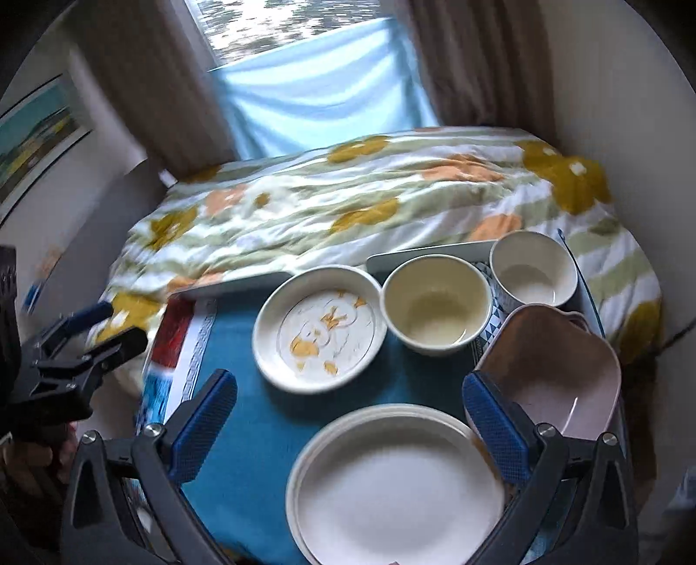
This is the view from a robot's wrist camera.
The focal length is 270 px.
### How far is point column 249, row 504 from me, looking through this camera?
0.225 meters

### From this vantage point, how far off is point column 421, row 171?
0.786 meters

### Could you check which is nearer to the camera, point column 232, row 141 or point column 363, row 449?
Point column 363, row 449

### How far into the scene is point column 396, row 112, counting from the camera?
1.125 meters

